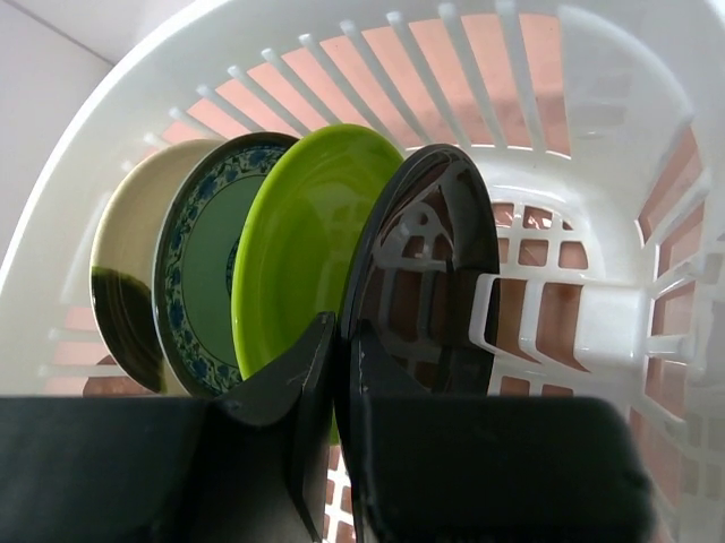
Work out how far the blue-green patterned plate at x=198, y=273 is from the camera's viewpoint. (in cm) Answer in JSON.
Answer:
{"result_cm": 20.1}
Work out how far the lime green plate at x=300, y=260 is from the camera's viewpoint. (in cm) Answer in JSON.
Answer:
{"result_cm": 18.4}
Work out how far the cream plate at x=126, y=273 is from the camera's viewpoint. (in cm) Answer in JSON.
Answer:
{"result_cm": 21.6}
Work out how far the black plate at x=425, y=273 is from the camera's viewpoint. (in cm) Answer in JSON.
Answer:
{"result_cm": 18.7}
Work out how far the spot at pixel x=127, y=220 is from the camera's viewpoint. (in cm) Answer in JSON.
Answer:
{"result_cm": 21.3}
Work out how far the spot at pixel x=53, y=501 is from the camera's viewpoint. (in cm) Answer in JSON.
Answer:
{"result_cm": 3.0}
